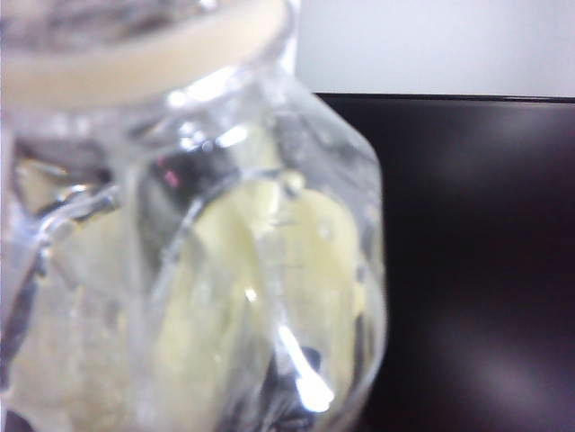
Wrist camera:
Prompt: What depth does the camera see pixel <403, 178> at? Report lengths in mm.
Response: 225 mm.

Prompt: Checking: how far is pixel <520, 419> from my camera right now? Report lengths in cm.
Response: 21.0 cm.

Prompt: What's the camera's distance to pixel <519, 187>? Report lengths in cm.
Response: 21.5 cm.

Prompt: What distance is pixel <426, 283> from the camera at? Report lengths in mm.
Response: 221 mm.

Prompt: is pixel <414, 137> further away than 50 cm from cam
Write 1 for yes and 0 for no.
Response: 0

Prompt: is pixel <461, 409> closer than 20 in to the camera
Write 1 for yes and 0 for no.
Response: 1

